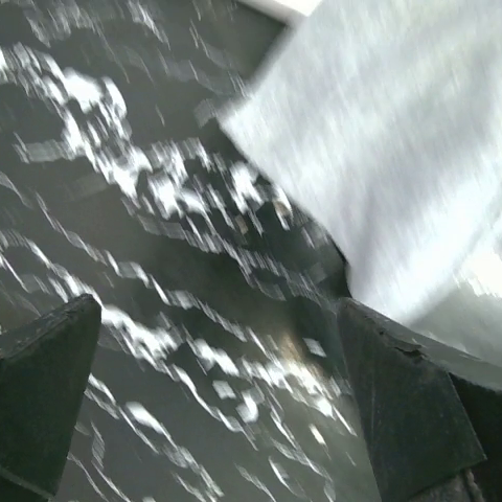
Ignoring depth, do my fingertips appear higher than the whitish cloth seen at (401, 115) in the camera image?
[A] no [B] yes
A
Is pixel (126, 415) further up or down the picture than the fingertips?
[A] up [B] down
B
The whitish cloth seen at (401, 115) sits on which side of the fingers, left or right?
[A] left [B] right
B
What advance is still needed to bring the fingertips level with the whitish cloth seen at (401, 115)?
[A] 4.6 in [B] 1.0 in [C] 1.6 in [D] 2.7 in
A
